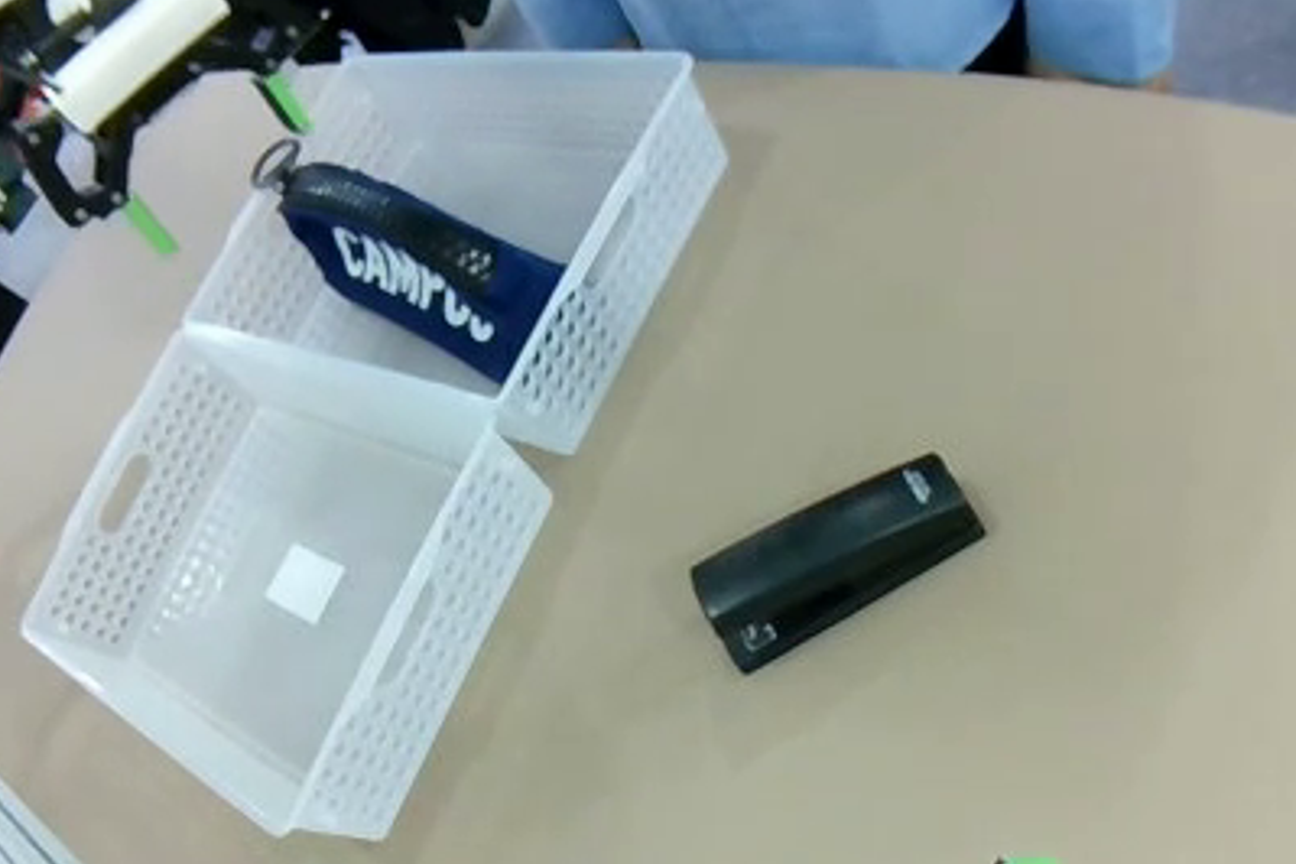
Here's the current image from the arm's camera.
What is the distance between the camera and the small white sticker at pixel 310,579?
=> about 65 cm
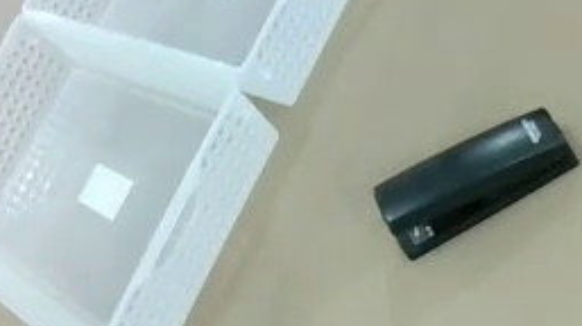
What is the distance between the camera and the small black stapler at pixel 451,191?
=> about 46 cm
